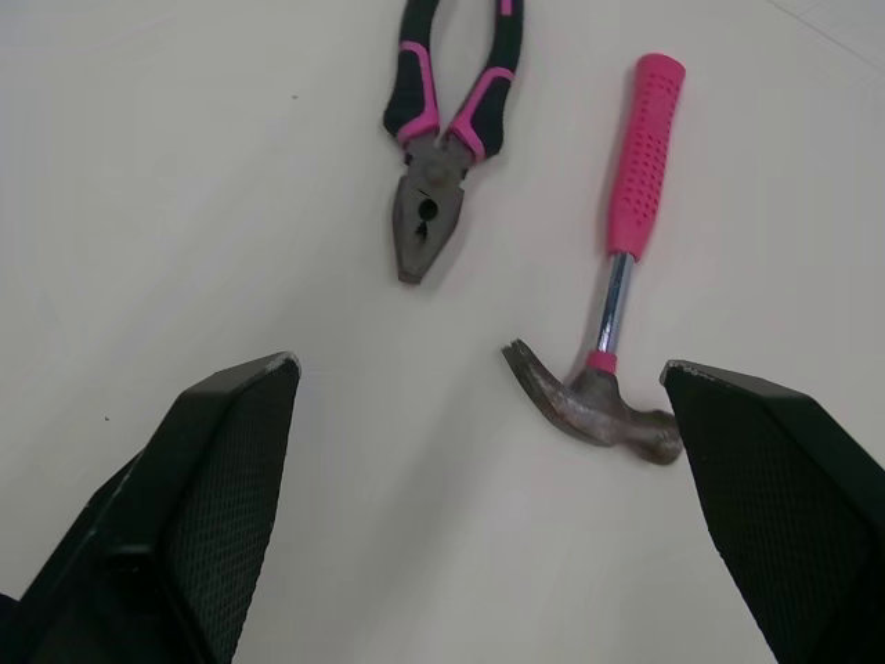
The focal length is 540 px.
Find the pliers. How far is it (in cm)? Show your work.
Position in the image: (429, 201)
Endpoints: (384, 126), (500, 148)
Size in the image = √((500 - 384)² + (148 - 126)²) = 118 px
True size ≈ 4.7 cm
Distance = focal length × true size / size in the image = 540 × 4.7 / 118 = 21.5 cm
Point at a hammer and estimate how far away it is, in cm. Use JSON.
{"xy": [588, 408], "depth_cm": 19.8}
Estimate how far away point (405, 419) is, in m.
0.196
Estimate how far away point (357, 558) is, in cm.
18.1
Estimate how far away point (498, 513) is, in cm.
19.4
